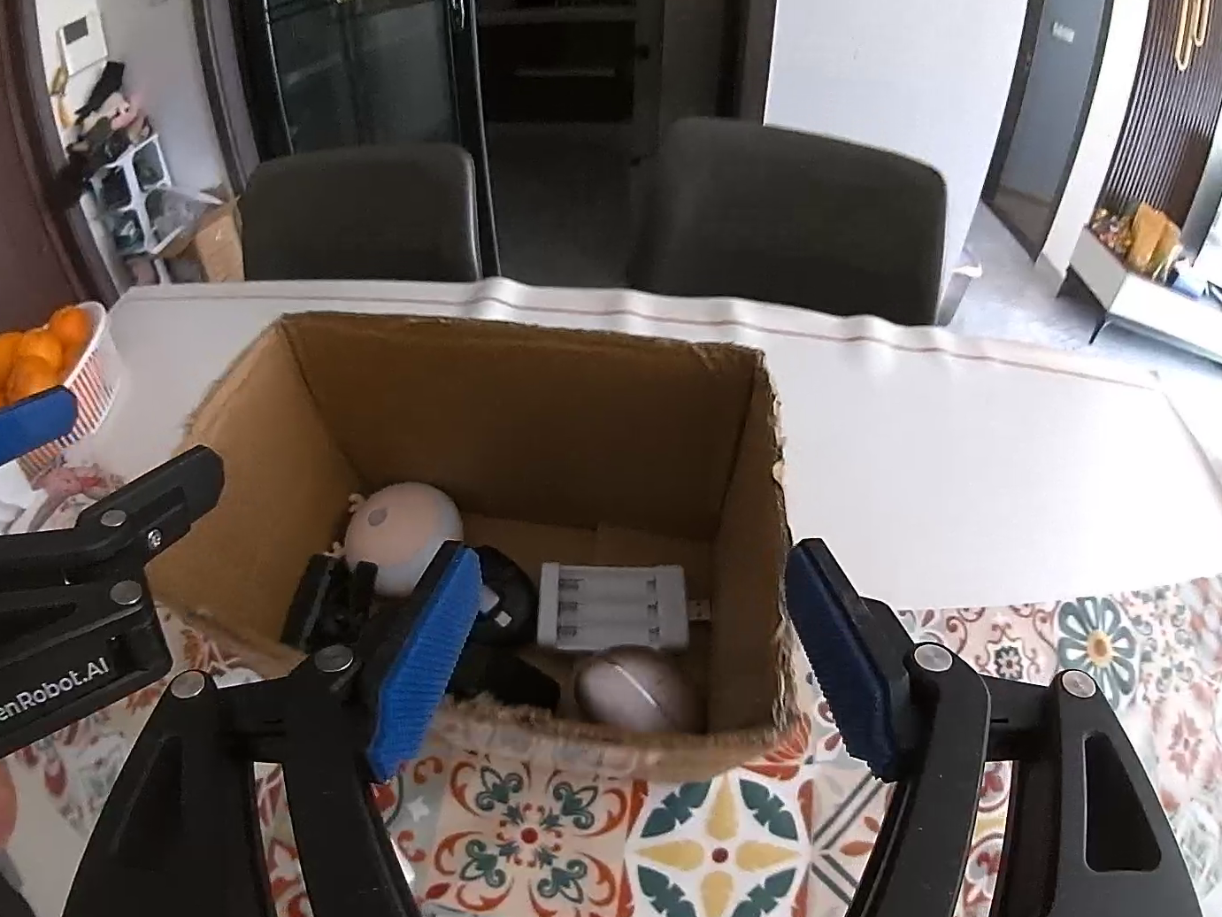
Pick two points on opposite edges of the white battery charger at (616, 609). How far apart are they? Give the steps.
Physical span ≈ 7.5 cm
Edges: (537, 608), (688, 610)
Apparent span = √((688 - 537)² + (610 - 608)²) = 151 px
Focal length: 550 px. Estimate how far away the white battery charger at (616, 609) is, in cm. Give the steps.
Depth = focal length × physical span / apparent span = 550 × 7.5 / 151 = 27.3 cm
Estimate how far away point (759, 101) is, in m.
1.065
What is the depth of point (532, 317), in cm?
47.8
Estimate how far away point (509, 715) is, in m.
0.117
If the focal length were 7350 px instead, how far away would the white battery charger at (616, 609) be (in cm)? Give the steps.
Depth = focal length × physical span / apparent span = 7350 × 7.5 / 151 = 365.1 cm
